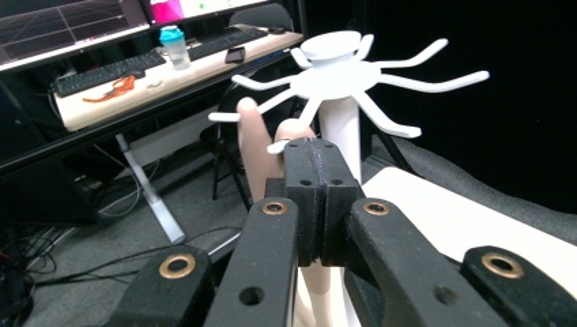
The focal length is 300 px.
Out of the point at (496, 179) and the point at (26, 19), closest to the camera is the point at (26, 19).
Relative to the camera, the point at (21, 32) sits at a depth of 113 cm.
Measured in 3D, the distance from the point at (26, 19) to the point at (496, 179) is 206 cm.
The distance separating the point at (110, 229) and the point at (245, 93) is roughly 113 cm.
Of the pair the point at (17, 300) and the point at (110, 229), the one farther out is the point at (110, 229).
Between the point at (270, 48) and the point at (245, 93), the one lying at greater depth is the point at (270, 48).
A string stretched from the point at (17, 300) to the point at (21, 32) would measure 108 cm.
